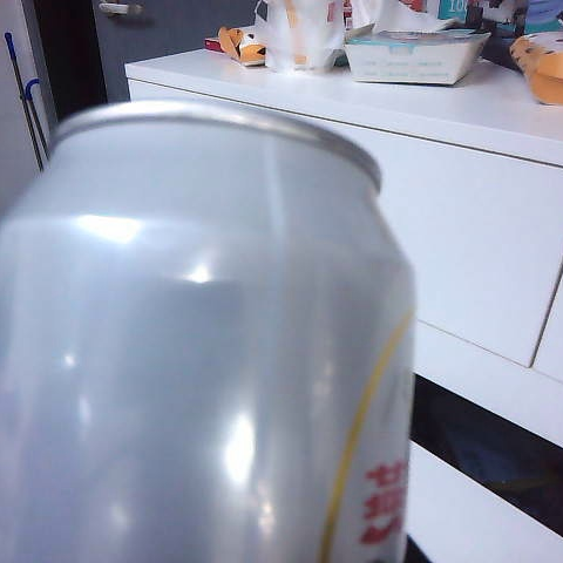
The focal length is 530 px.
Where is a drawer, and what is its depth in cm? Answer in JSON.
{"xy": [482, 222], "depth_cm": 46.6}
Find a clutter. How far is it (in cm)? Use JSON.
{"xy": [440, 58], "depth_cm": 53.3}
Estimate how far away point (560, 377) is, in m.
0.475
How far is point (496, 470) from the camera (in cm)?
57.2
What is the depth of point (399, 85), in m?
0.566
